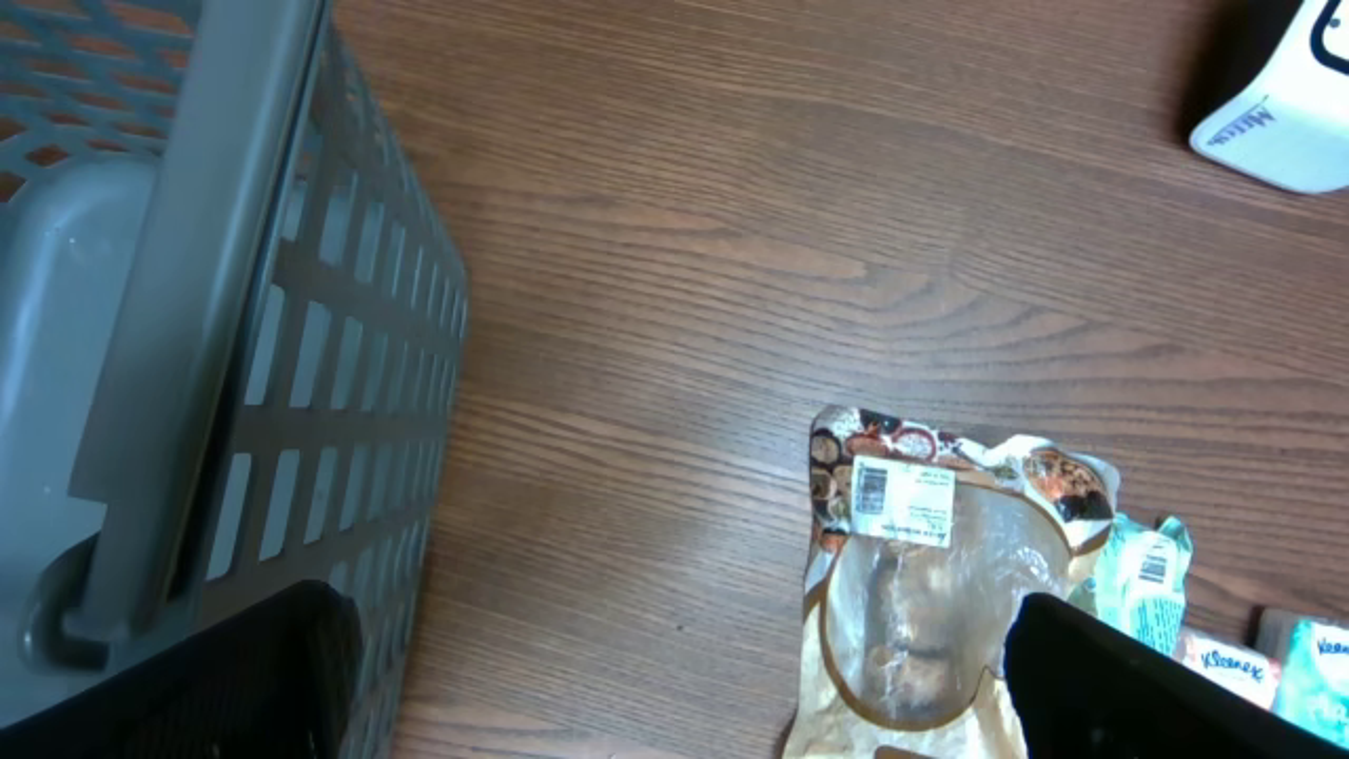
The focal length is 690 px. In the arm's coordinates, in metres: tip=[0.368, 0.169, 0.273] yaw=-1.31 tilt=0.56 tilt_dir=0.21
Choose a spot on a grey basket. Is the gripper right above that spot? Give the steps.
Grey basket: at (237, 298)
Going straight down, the gripper lands at: (659, 496)
Offset right in the picture ~ -0.063 m
Offset up in the picture ~ 0.046 m
Picture right, in the arm's axes = (cos(yaw), sin(yaw)) = (cos(-1.31), sin(-1.31)) = (0.258, -0.966)
Picture up, in the arm's axes = (-sin(yaw), cos(yaw)) = (0.966, 0.258)
Move = offset right * picture right + offset up * picture up = -0.063 * (0.258, -0.966) + 0.046 * (0.966, 0.258) = (0.028, 0.073) m
Goal = tip + move = (0.368, 0.169) + (0.028, 0.073) = (0.396, 0.242) m
Distance to move = sqrt(0.028**2 + 0.073**2) = 0.078 m
Lined up (within 0.02 m)? 0.078 >= 0.02, so no
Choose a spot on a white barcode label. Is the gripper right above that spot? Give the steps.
White barcode label: at (901, 492)
Going straight down, the gripper lands at: (659, 496)
Offset right in the picture ~ 0.120 m
Offset up in the picture ~ 0.005 m
Picture right, in the arm's axes = (cos(yaw), sin(yaw)) = (cos(-1.31), sin(-1.31)) = (0.258, -0.966)
Picture up, in the arm's axes = (-sin(yaw), cos(yaw)) = (0.966, 0.258)
Move = offset right * picture right + offset up * picture up = 0.120 * (0.258, -0.966) + 0.005 * (0.966, 0.258) = (0.036, -0.115) m
Goal = tip + move = (0.368, 0.169) + (0.036, -0.115) = (0.404, 0.054) m
Distance to move = sqrt(0.036**2 + (-0.115)**2) = 0.121 m
Lined up (within 0.02 m)? 0.121 >= 0.02, so no
